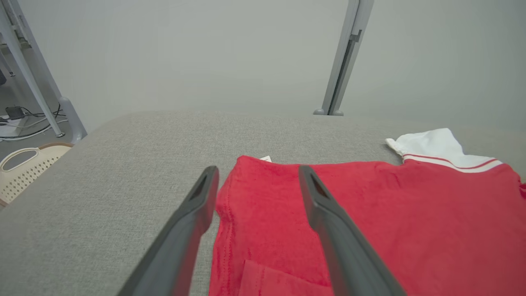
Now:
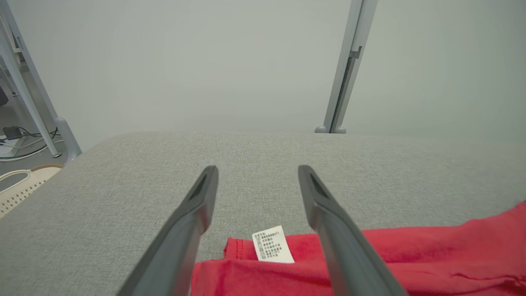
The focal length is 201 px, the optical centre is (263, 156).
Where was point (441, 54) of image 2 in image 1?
[440, 39]
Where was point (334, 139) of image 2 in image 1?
[330, 120]
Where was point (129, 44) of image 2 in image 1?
[131, 24]
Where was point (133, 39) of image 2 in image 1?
[135, 18]
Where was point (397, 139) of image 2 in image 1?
[389, 122]
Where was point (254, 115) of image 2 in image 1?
[254, 97]
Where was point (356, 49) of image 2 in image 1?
[356, 33]
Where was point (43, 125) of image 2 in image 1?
[46, 104]
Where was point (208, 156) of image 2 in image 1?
[213, 133]
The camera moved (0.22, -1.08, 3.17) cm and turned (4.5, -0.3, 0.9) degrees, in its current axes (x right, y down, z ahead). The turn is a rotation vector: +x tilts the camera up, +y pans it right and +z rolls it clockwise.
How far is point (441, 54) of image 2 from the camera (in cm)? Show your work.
Same point in image 1: (440, 39)
Lens distortion: too large to triangulate
Depth by eye ≈ 60.0 cm
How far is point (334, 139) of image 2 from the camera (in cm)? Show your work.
Same point in image 1: (330, 120)
Lens distortion: small
Corrected for the turn = (330, 120) rotated by (-4.5, 0.3, -0.9) degrees = (330, 135)
Disparity in x = 330 - 334 = -4 px, too small to triangulate
Depth by eye ≈ 39.7 cm
